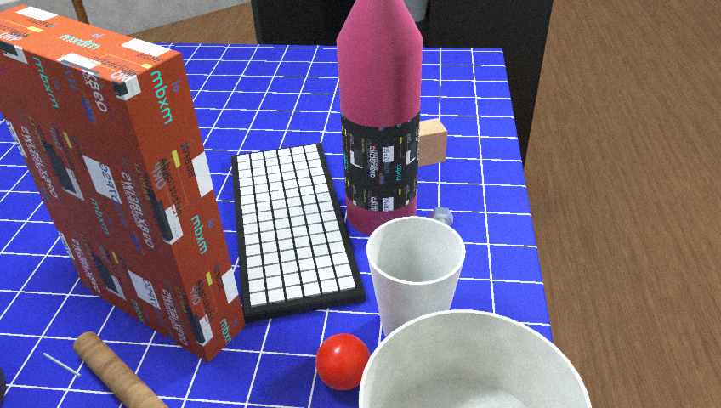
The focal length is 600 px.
<question>Which object lies further away from the lens, pixel <366, 374> or the cup seen at <413, 262>?</question>
<answer>The cup seen at <413, 262>.</answer>
<question>Please report the distance between the lens and the keyboard seen at <291, 235>.</question>
<answer>~70.5 centimeters.</answer>
<question>Between the ball seen at <342, 361> and pixel <289, 158>, what's closest to the camera?</question>
<answer>The ball seen at <342, 361>.</answer>
<question>How far from the camera would you say the box seen at <122, 172> is?</question>
<answer>~46.4 centimeters.</answer>
<question>distance from camera to pixel <579, 144>?</question>
<answer>~213.2 centimeters.</answer>
